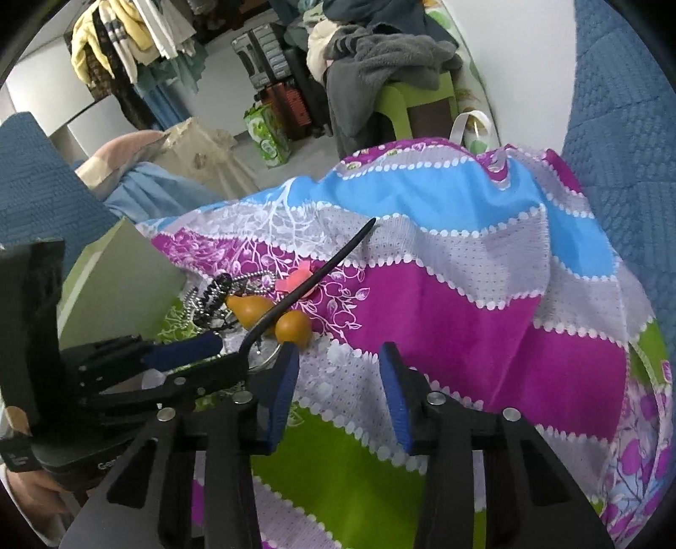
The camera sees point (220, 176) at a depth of 74.1 cm.
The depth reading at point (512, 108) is 36.8 cm.
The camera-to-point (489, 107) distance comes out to 47.1 cm.
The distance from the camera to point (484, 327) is 14.2 cm.
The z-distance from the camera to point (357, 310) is 18.3 cm.
